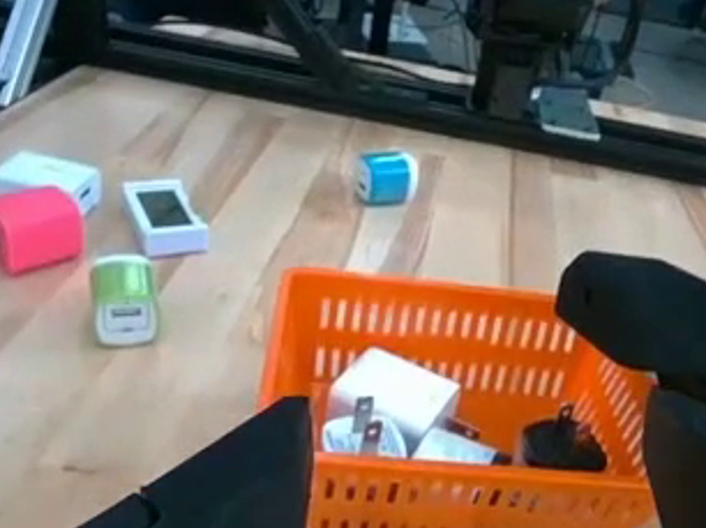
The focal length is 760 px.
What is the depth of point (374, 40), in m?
2.831
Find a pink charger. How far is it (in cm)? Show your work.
Position in the image: (31, 222)
Edge pixels: (25, 190), (39, 267)
Size in the image = sqrt((39 - 25)^2 + (267 - 190)^2) = 78 px
True size: about 4.0 cm
Distance = focal length * true size / size in the image = 760 * 4.0 / 78 = 39.0 cm
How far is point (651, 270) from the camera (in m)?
0.244
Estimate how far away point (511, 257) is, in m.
0.486
